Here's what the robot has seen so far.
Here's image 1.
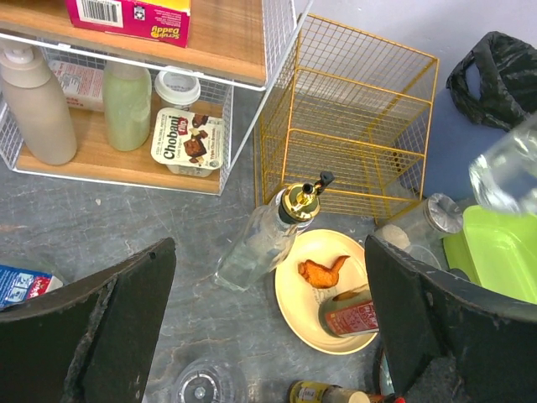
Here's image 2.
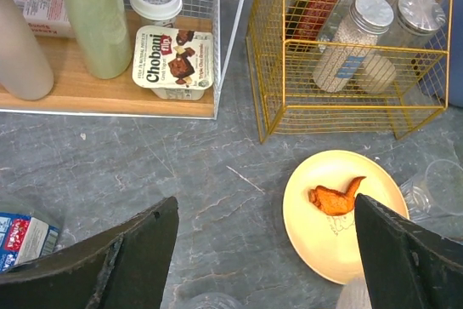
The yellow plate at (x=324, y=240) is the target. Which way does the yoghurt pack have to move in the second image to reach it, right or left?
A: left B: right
B
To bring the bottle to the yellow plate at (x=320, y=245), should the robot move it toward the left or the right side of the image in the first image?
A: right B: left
A
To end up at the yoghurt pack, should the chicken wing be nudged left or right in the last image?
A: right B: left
B
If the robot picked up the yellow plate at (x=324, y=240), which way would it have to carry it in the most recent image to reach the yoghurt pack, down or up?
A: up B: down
A
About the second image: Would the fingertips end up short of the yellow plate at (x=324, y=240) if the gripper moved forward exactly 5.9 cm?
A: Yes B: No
A
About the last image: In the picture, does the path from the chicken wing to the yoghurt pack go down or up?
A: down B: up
B
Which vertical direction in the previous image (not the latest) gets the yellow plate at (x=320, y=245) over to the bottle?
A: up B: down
A
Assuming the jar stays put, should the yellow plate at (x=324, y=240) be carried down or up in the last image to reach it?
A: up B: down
A
